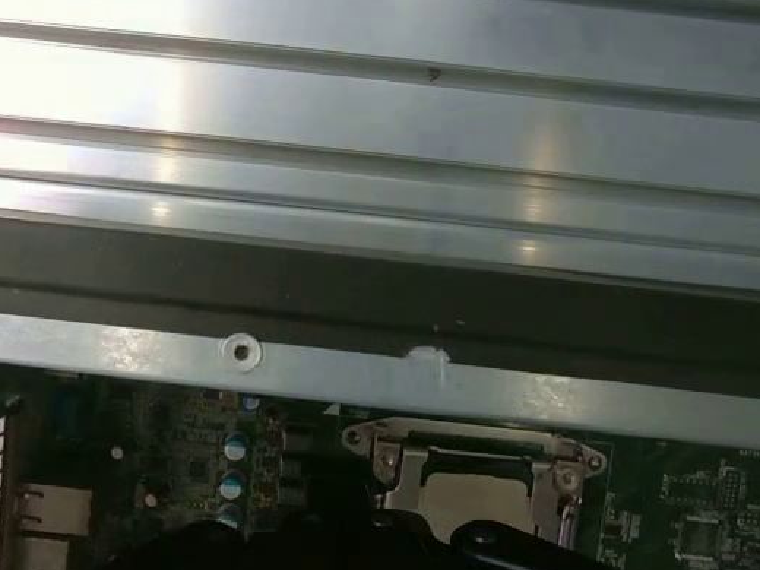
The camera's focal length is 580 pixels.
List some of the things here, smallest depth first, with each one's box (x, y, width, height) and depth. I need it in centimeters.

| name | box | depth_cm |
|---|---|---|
| blue silver capacitor | [224, 433, 24, 29] | 21.8 |
| blue silver capacitor | [218, 471, 28, 30] | 21.9 |
| blue silver capacitor | [216, 503, 25, 28] | 22.0 |

